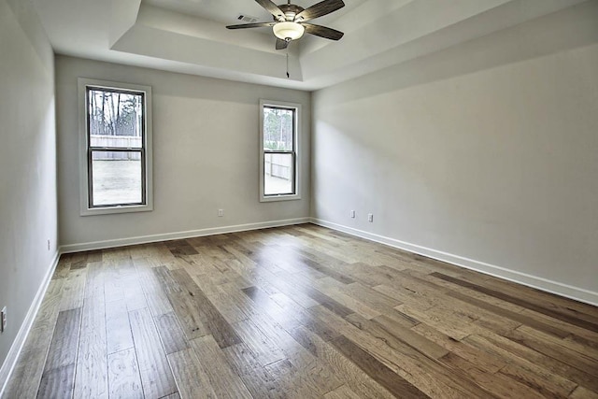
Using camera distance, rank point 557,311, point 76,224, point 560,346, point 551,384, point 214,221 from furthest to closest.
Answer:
point 214,221
point 76,224
point 557,311
point 560,346
point 551,384

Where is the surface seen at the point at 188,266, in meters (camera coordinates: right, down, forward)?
(-1.30, 0.79, 3.94)

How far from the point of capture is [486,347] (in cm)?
228

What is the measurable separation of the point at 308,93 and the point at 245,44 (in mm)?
1849

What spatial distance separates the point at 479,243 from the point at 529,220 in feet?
1.93

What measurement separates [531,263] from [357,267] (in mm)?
1760

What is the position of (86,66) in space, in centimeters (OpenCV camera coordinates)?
(-281, -175, 442)

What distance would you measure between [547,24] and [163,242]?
17.3 feet

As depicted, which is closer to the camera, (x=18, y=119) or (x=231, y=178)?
(x=18, y=119)

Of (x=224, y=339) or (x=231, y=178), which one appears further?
(x=231, y=178)

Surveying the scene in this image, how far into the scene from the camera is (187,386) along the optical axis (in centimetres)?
186

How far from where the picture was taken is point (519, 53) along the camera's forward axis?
3.35m

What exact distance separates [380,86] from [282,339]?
395 cm

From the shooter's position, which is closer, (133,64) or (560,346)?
(560,346)

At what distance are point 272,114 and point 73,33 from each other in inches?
129

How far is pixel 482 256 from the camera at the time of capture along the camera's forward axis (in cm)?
381

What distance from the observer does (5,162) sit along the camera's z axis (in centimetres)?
202

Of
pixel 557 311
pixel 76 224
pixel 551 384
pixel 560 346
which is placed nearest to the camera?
pixel 551 384

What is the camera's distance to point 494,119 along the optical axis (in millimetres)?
3605

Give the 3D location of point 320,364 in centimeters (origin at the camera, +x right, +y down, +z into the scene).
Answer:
(14, 102, 206)

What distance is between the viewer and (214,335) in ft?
7.91

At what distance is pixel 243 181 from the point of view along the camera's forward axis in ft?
19.1

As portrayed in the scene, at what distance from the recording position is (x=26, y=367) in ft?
6.57
